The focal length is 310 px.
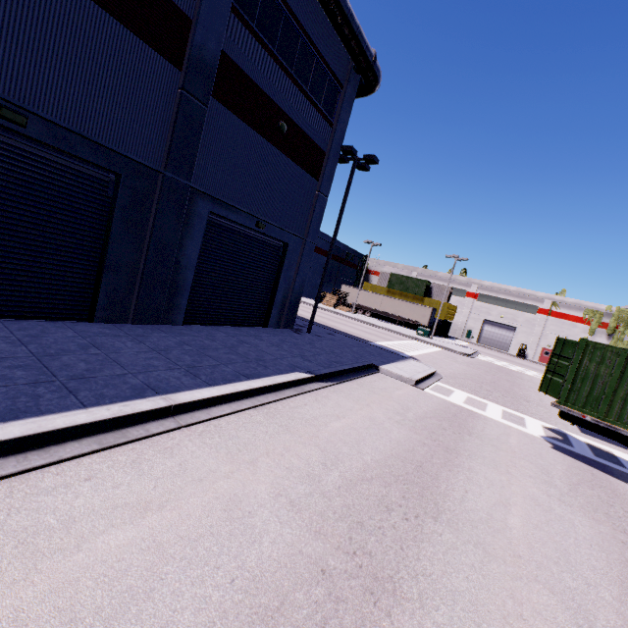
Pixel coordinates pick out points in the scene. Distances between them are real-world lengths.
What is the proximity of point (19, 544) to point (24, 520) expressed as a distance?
0.30 metres

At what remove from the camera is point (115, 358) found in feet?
23.6

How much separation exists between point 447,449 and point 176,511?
21.3 feet

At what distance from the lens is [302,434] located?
6633 mm

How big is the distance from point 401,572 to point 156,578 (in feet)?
9.21

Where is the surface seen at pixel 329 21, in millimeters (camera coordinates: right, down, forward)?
(628, -12090, 12961)

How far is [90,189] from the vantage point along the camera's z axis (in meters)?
8.75

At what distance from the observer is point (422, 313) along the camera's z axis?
45969 millimetres

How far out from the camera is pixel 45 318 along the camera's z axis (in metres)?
8.71

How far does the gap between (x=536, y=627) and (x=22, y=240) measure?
12080 millimetres

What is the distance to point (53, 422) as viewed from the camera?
4.42 metres

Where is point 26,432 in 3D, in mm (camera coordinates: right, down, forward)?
(-3738, 1540, 4090)

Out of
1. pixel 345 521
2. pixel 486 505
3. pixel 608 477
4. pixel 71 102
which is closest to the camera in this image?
pixel 345 521

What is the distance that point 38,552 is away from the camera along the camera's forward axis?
9.78ft

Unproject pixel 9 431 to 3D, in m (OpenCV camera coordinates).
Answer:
(-3.90, 1.50, 4.02)

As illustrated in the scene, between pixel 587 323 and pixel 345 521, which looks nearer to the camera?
pixel 345 521

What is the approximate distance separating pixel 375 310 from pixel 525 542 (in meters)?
42.2

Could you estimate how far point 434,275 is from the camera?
2361 inches

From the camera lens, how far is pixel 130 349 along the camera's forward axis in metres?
7.99

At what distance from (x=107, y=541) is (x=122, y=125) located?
9.79 metres

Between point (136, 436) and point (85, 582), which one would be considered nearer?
point (85, 582)

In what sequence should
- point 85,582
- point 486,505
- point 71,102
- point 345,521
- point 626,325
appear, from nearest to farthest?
point 85,582
point 345,521
point 486,505
point 71,102
point 626,325
